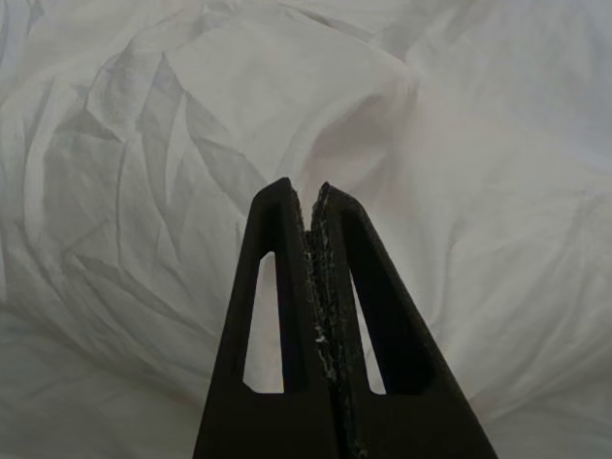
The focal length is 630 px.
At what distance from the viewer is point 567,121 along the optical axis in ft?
1.232

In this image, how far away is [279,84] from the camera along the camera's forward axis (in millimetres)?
280

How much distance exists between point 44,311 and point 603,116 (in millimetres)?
332

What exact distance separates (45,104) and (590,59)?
0.326 metres

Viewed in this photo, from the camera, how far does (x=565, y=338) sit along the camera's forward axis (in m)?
0.335

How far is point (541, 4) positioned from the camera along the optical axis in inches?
16.03

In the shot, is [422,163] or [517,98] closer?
[422,163]

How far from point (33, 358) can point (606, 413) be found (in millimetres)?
391

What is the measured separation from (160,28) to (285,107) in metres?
0.132

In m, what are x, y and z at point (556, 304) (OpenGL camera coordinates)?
(0.124, -0.038, -0.323)

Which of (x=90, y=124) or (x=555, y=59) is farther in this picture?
(x=555, y=59)

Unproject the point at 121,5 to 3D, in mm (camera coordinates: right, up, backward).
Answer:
(-133, 159, -442)

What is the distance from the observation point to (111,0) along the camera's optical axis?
17.42 inches

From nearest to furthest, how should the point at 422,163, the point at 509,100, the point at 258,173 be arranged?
1. the point at 258,173
2. the point at 422,163
3. the point at 509,100

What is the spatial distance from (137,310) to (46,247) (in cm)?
7.3

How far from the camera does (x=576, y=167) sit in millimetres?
363

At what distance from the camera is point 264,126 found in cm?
25.7

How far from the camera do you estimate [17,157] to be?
0.352m

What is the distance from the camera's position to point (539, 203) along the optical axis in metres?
0.335

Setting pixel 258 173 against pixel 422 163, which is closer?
pixel 258 173

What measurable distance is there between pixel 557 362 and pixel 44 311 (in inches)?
10.58

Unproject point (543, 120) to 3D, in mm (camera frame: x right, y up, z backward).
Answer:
(136, 63, -376)

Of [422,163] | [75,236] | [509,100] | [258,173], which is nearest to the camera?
[258,173]
